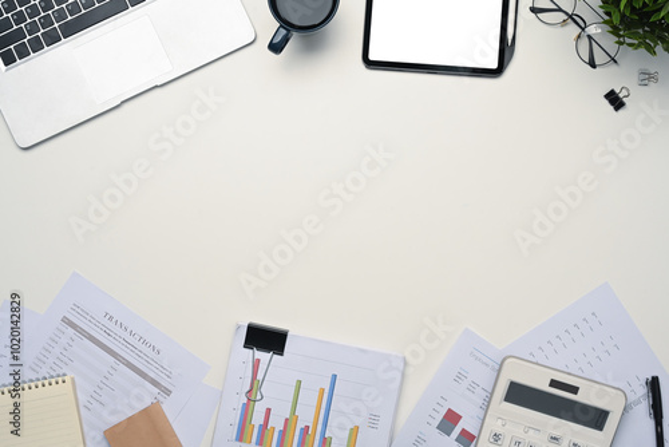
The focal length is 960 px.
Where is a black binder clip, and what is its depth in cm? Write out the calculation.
Pixel: (264, 344)
Opposite edges: (254, 400), (268, 327)
Size in the image = √((268 - 254)² + (400 - 327)²) = 74 px
Actual size ≈ 9.3 cm
Distance = focal length · actual size / size in the image = 960 · 9.3 / 74 = 120.6 cm
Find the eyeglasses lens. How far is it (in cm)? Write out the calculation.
Pixel: (597, 44)
Opposite edges: (585, 28), (609, 62)
Size in the image = √((609 - 585)² + (62 - 28)²) = 42 px
Actual size ≈ 5.1 cm
Distance = focal length · actual size / size in the image = 960 · 5.1 / 42 = 116.6 cm
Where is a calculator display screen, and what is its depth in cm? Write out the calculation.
Pixel: (555, 406)
Opposite edges: (507, 391), (605, 422)
Size in the image = √((605 - 507)² + (422 - 391)²) = 103 px
Actual size ≈ 12.5 cm
Distance = focal length · actual size / size in the image = 960 · 12.5 / 103 = 116.5 cm
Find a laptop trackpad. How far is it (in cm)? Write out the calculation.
Pixel: (123, 59)
Opposite edges: (86, 76), (159, 42)
Size in the image = √((159 - 86)² + (76 - 42)²) = 81 px
Actual size ≈ 10.0 cm
Distance = focal length · actual size / size in the image = 960 · 10.0 / 81 = 118.5 cm
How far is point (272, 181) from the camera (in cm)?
119.5
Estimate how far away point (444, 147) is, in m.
1.185
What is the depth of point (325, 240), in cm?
119.1
